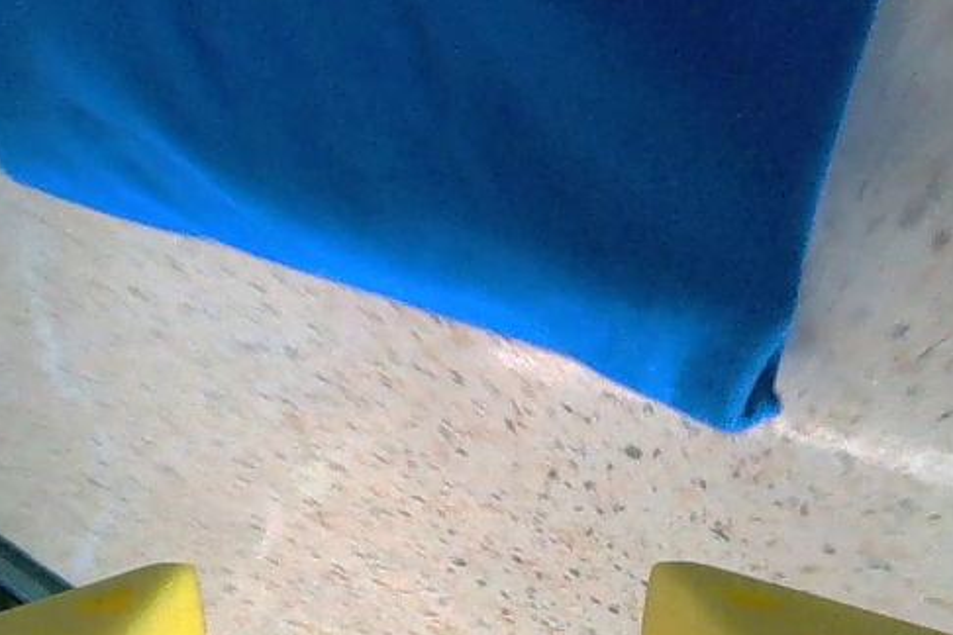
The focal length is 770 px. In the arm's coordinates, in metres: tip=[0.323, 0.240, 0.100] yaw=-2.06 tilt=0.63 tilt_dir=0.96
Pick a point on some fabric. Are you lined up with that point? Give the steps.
Fabric: pixel (514, 87)
Spot straight below the gripper: (662, 356)
Gap right in the picture ~ -0.030 m
Gap up in the picture ~ 0.053 m
Picture right, in the arm's axes = (cos(yaw), sin(yaw)) = (cos(-2.06), sin(-2.06)) = (-0.470, -0.883)
Picture up, in the arm's axes = (-sin(yaw), cos(yaw)) = (0.883, -0.470)
Move = gap right * picture right + gap up * picture up = -0.030 * (-0.470, -0.883) + 0.053 * (0.883, -0.470) = (0.061, 0.002) m
Target = tip + move = (0.323, 0.240) + (0.061, 0.002) = (0.384, 0.242) m
Distance to move = sqrt(0.061**2 + 0.002**2) = 0.061 m
Lined up (within 0.02 m)? 0.061 >= 0.02, so no
